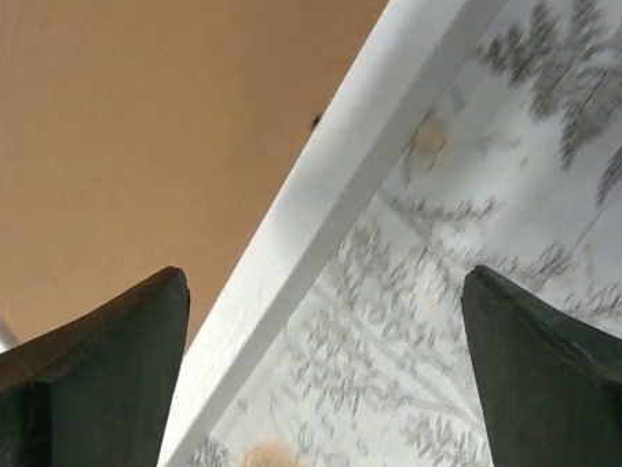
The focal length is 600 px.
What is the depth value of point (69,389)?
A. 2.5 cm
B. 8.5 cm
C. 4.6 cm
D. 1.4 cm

B. 8.5 cm

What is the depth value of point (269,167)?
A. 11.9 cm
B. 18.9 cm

B. 18.9 cm

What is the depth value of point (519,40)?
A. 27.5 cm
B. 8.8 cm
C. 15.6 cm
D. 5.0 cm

C. 15.6 cm

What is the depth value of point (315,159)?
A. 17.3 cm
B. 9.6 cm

A. 17.3 cm

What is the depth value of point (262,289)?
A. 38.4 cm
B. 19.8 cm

B. 19.8 cm

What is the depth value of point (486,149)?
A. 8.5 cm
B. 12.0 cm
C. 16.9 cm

C. 16.9 cm

